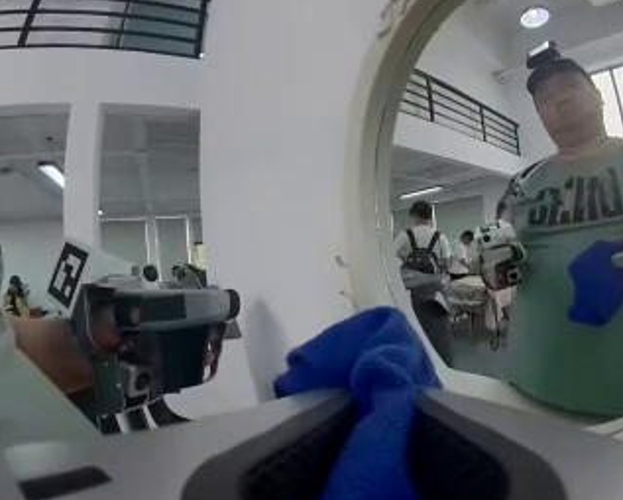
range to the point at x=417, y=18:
13 inches.
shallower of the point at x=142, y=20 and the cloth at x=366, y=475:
The cloth at x=366, y=475.
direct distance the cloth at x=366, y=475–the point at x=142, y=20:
131 inches.
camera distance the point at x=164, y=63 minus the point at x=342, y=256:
62 inches.
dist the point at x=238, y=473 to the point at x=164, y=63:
109 inches.
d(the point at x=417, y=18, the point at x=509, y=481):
19 inches.
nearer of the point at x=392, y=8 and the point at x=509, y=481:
The point at x=509, y=481.
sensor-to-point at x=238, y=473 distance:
2 inches.
